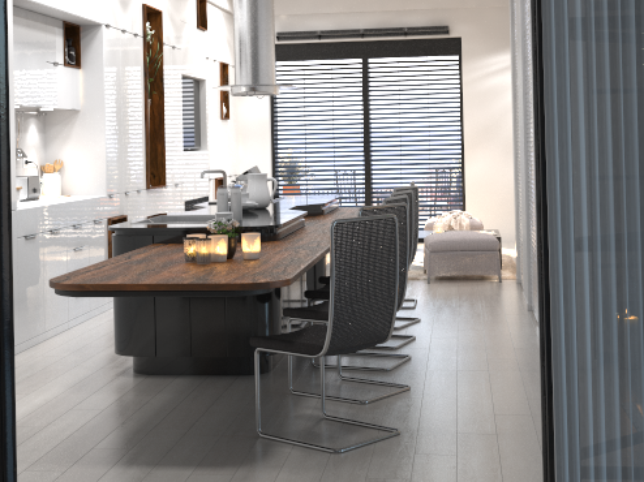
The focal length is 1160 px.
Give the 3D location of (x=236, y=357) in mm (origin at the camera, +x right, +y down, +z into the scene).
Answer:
(-501, 677, 6839)

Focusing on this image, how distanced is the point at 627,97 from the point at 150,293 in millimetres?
2755

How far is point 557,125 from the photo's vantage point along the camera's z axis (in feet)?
7.96

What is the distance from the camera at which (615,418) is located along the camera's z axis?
8.07 feet

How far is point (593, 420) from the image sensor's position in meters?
2.49

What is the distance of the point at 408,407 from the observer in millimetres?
5988

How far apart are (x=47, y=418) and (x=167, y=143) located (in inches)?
239

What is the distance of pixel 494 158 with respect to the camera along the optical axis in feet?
49.5

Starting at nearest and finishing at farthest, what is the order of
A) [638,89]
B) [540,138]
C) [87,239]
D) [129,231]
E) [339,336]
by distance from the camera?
1. [638,89]
2. [540,138]
3. [339,336]
4. [129,231]
5. [87,239]

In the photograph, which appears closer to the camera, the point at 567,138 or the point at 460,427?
the point at 567,138

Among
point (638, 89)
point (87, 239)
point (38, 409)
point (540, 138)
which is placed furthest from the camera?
point (87, 239)

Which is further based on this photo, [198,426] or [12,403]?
[198,426]

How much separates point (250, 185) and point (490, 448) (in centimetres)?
365

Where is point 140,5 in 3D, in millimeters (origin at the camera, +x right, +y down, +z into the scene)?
(-1703, -2198, 10626)

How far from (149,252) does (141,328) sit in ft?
2.49

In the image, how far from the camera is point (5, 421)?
2886mm

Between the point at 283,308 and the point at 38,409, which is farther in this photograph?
the point at 283,308

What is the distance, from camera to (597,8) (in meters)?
2.42

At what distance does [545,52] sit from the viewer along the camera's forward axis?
2444 millimetres

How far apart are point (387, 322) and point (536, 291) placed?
11.1 feet

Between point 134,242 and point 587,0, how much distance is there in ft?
15.2

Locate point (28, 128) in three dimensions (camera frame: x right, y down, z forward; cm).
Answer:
(-238, -91, 926)

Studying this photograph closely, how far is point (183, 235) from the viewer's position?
6679mm
